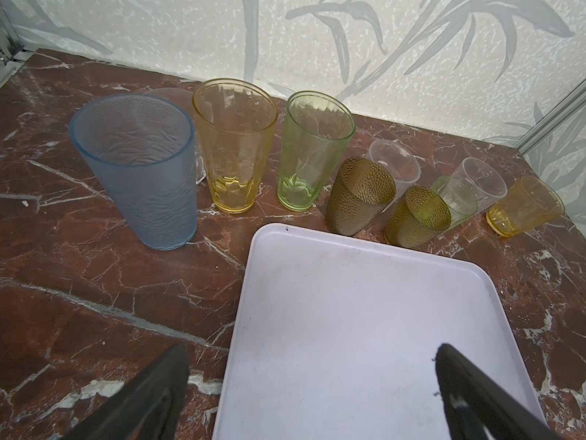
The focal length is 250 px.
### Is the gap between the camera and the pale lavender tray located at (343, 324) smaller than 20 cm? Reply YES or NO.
NO

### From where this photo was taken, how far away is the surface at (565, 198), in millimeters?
Its depth is about 604 mm.

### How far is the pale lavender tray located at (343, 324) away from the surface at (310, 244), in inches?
I get 4.2 in.

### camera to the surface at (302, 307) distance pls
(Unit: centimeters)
About 29.9 cm from the camera.

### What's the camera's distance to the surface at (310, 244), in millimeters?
Roughly 348 mm from the viewpoint.

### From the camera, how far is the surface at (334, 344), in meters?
Maybe 0.284 m.

